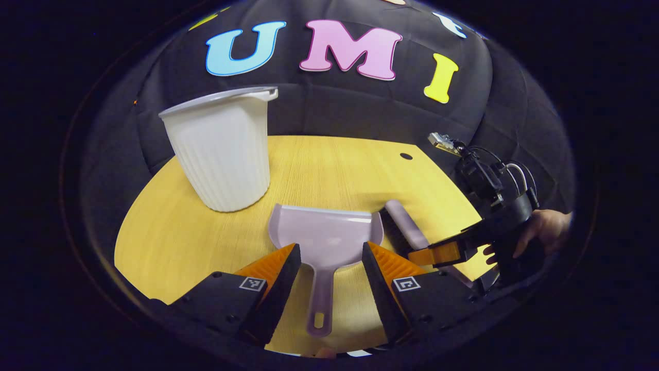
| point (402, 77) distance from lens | 0.422 m |
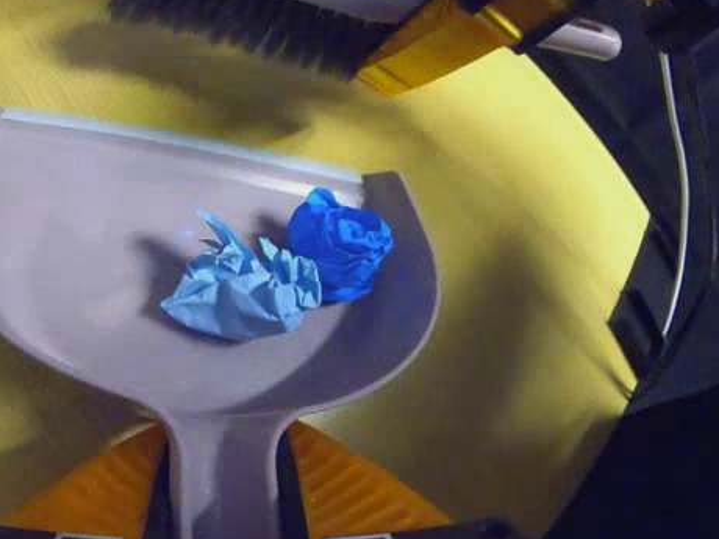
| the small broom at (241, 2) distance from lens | 0.208 m |
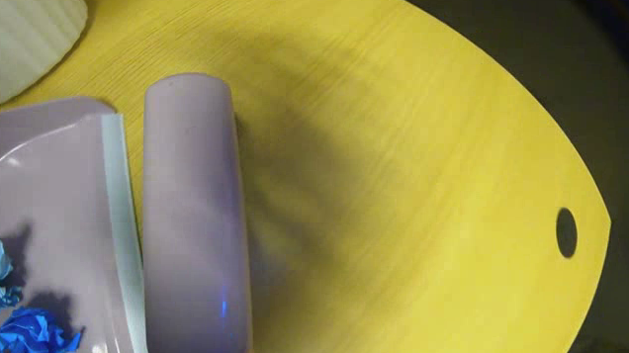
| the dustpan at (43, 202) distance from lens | 0.145 m |
